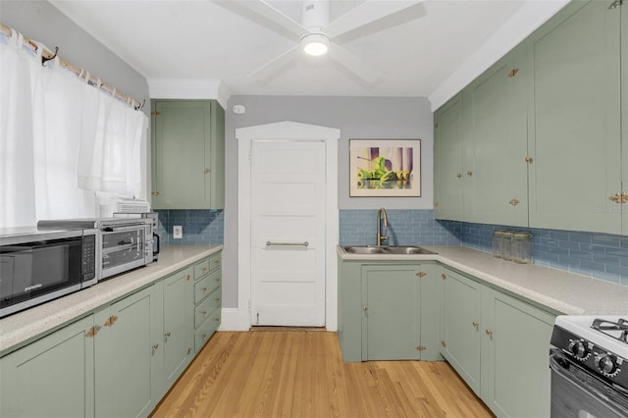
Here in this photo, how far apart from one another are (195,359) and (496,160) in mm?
2900

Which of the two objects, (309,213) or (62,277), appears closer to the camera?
(62,277)

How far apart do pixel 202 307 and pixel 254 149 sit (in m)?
1.67

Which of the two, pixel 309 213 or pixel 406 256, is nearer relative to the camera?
pixel 406 256

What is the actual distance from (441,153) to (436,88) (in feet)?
2.16

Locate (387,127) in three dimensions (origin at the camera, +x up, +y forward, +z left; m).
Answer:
(0.90, 3.10, -0.81)

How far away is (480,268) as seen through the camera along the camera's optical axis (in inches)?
74.4

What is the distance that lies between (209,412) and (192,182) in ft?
6.33

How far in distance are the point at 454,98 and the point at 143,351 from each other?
122 inches

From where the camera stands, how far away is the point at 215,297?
2.85 meters

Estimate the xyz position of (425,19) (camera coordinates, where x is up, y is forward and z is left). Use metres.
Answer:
(1.22, 1.80, -0.71)

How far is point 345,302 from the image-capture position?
244 cm

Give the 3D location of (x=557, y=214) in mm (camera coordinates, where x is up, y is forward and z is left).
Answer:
(-29, 1512, -1312)

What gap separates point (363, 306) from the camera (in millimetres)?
2438

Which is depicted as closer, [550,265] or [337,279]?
[550,265]

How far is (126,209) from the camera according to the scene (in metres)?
2.07

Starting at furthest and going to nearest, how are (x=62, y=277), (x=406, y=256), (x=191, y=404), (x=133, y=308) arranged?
(x=406, y=256) → (x=191, y=404) → (x=133, y=308) → (x=62, y=277)

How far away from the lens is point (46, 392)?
1.05 m

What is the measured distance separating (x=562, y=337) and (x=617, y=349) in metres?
0.19

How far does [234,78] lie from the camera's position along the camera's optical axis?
269cm

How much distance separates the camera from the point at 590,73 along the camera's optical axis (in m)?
1.31

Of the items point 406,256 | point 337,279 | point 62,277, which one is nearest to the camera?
point 62,277

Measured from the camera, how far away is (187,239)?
3055mm
